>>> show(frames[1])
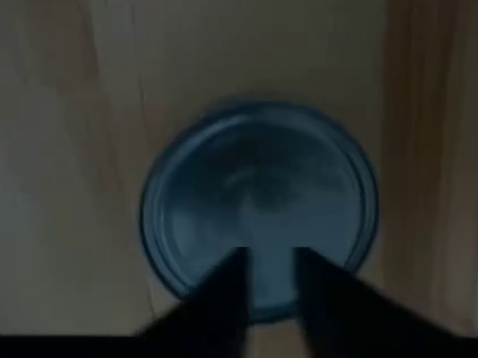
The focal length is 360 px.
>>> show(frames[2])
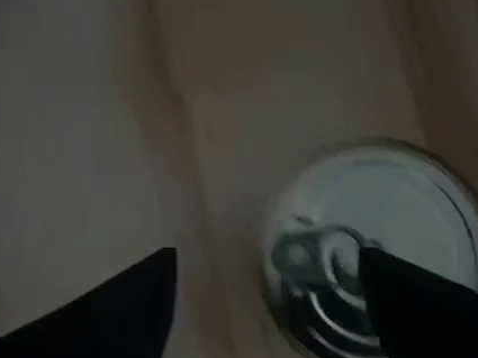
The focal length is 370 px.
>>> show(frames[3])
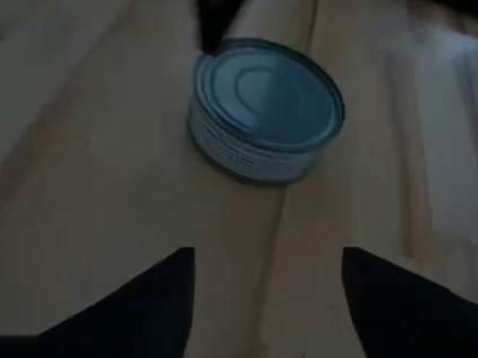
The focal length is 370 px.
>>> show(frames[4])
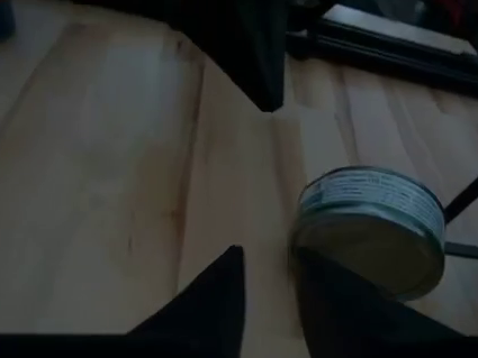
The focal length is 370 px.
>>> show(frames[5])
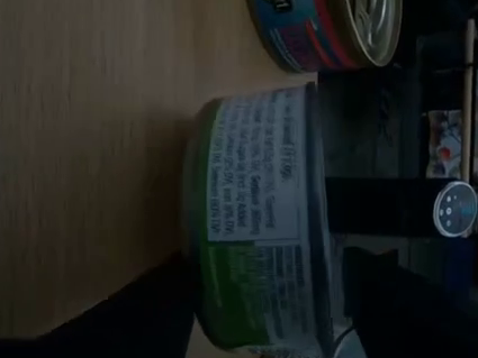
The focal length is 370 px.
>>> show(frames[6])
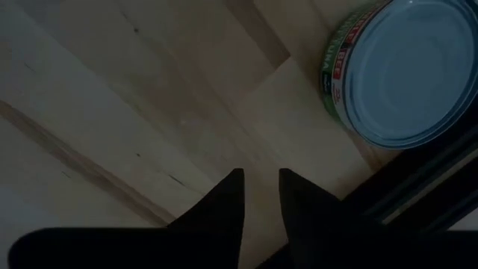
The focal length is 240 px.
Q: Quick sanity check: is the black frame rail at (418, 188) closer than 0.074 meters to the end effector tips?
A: no
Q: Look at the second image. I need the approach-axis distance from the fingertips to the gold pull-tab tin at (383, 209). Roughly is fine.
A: 0.06 meters
